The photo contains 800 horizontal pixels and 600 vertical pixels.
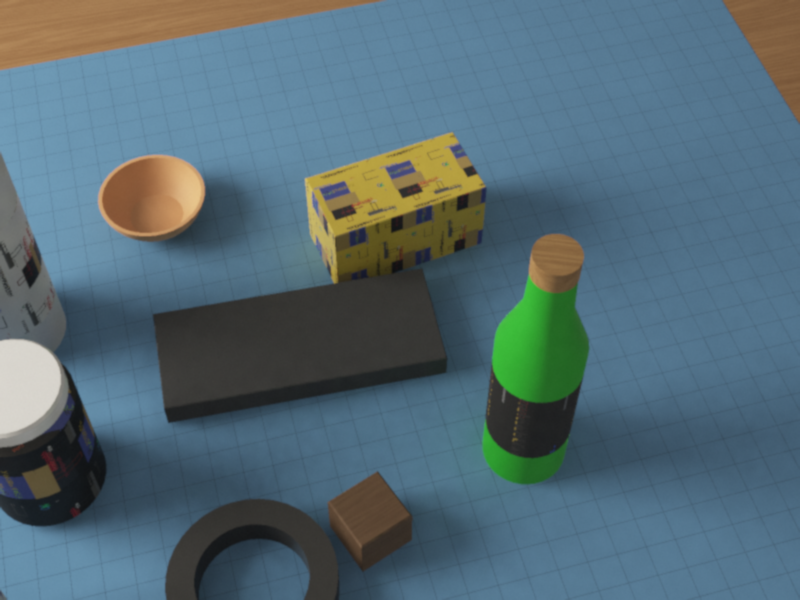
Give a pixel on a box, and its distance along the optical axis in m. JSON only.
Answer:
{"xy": [297, 345], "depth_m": 0.911}

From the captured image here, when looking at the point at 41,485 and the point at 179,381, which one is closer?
the point at 41,485

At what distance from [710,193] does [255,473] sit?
0.45 metres

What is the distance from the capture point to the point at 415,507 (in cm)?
85.9

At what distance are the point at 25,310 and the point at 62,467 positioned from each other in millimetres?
139

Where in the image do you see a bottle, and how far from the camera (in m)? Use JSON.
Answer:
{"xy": [537, 368], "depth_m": 0.751}

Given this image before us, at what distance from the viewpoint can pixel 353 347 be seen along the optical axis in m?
0.91

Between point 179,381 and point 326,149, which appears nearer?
point 179,381

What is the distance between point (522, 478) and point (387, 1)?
1.701ft

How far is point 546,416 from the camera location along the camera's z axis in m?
0.79

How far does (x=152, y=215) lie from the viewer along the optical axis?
1.01 m

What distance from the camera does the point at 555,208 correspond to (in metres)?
1.02

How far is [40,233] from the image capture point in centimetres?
100.0

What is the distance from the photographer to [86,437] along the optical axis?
0.81 m

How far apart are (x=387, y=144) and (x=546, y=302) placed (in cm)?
38.3

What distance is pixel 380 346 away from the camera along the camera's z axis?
911 mm

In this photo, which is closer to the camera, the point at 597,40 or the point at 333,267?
the point at 333,267

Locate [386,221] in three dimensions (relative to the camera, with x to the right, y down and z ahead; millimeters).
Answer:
(-10, -59, 919)

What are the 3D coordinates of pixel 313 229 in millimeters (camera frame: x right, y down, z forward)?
(-69, -57, 979)
